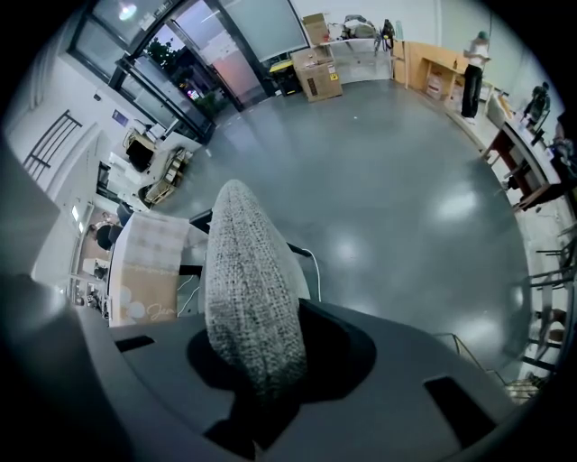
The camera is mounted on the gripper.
What's the spatial distance between the spot at pixel (396,296) and the spot at pixel (182,303)? Report lengths in millimeters. No need to be exact.
1823
Given the spot at pixel (182,303) and the spot at pixel (361,217), return the one closer to the camera.
spot at pixel (361,217)
What depth would a depth sensor at the camera report for the spot at pixel (361,230)? Report lengths in millimeters. No need to be exact.
783
How far does the camera sit from the spot at pixel (189,124)? Report lengths in millimeters. No need to be exact.
1831
i need the depth for the spot at pixel (396,296)
Report lengths in millimeters. No need to be exact.
595
